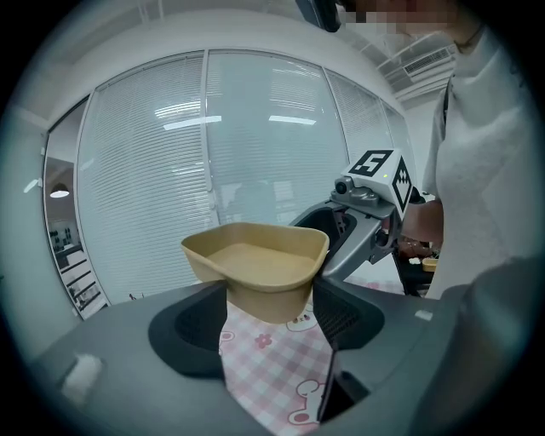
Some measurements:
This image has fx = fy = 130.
**Question:** Tell me: the container at (256, 266) or the surface at (358, 137), which is nearer the camera?
a) the surface at (358, 137)
b) the container at (256, 266)
**Answer:** b

**Question:** What distance separates the surface at (163, 229) from the camera?
a) 92.2 centimeters
b) 60.7 centimeters
**Answer:** b

**Question:** Find the real distance, not the image one, between the surface at (177, 173) and the container at (256, 266).
a) 38.0 centimeters
b) 76.3 centimeters
**Answer:** b

**Question:** Estimate depth: the surface at (177, 173).
a) 125.2 centimeters
b) 60.4 centimeters
**Answer:** b

**Question:** How much distance lies between the surface at (241, 108) and the surface at (358, 137), point to point?
a) 110.7 centimeters
b) 53.7 centimeters
c) 26.0 centimeters
**Answer:** a

**Question:** Work out whether the surface at (341, 141) or the surface at (241, 108) is the more distant one.
a) the surface at (341, 141)
b) the surface at (241, 108)
**Answer:** a

